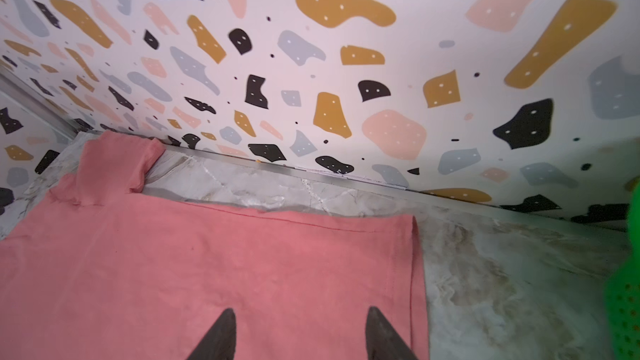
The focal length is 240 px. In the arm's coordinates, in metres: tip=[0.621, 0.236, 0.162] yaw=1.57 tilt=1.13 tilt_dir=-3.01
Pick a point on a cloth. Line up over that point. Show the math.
Cloth: pixel (98, 294)
Spot straight below the gripper: (343, 347)
Offset right in the image ≈ -0.292 m
Offset up in the image ≈ 0.058 m
Image right, in the arm's axes = (cos(yaw), sin(yaw)) = (cos(1.57), sin(1.57)) = (0.001, 1.000)
Image up, in the arm's axes = (-sin(yaw), cos(yaw)) = (-1.000, 0.001)
Move = offset right * image right + offset up * image up = -0.292 * (0.001, 1.000) + 0.058 * (-1.000, 0.001) = (-0.058, -0.292) m
Goal = tip + move = (0.621, 0.236) + (-0.058, -0.292) = (0.563, -0.056) m
Distance to move = sqrt((-0.058)^2 + (-0.292)^2) = 0.298 m
Lined up before the move (within 0.02 m)? 0.298 >= 0.02, so no
